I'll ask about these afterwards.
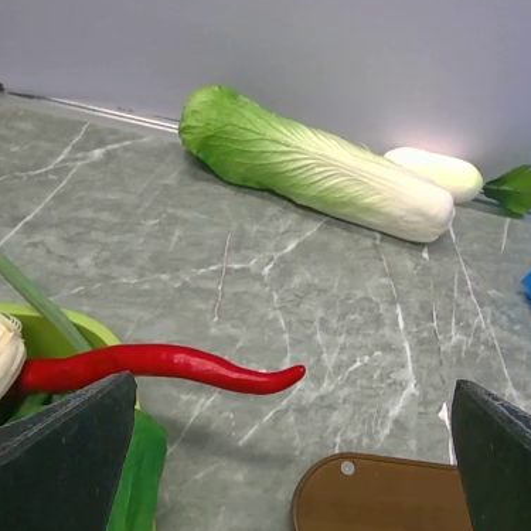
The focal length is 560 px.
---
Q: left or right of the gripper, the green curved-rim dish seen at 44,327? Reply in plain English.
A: Left, no doubt.
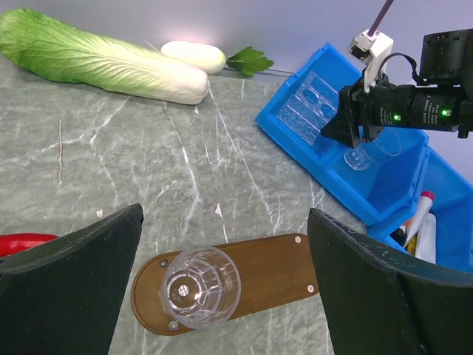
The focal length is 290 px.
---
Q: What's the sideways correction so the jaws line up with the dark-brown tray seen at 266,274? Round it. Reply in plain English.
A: 5 centimeters to the right, approximately.
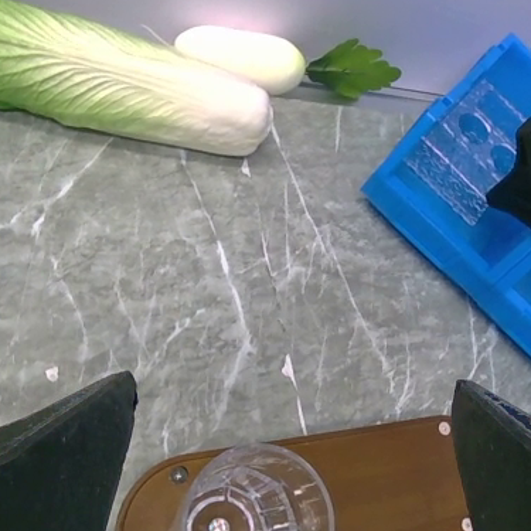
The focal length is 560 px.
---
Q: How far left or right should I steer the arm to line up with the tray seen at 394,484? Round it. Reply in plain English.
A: From here, 7 centimeters to the right.
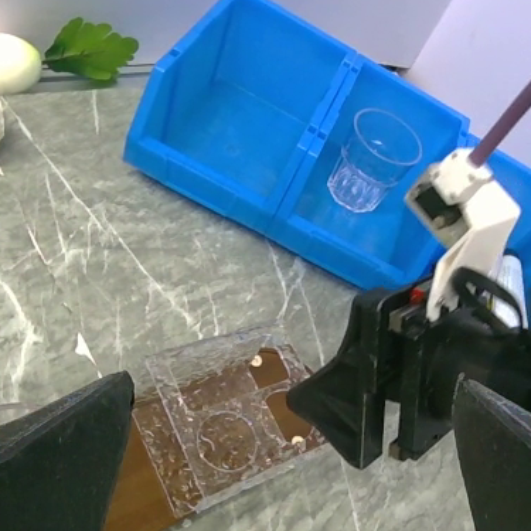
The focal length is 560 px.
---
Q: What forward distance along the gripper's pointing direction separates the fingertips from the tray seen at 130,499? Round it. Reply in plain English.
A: 7 centimeters forward.
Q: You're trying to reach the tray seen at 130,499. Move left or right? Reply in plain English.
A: left
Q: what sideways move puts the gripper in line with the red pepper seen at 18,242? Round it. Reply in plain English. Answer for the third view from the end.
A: Approximately 18 centimeters to the left.
